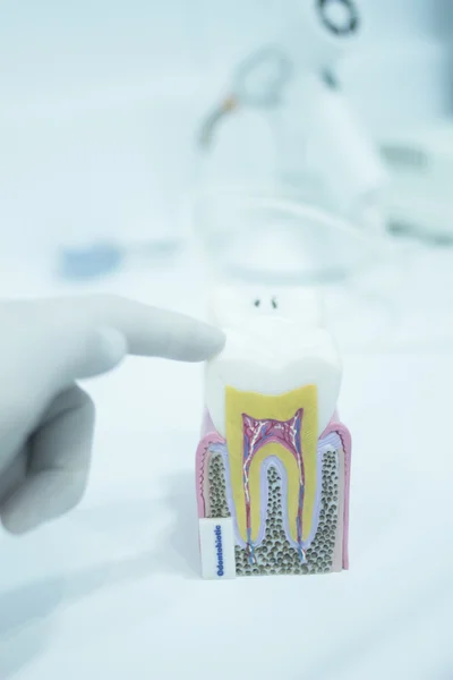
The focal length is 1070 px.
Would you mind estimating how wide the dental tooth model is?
5.6 cm.
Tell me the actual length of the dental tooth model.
10.5 cm.
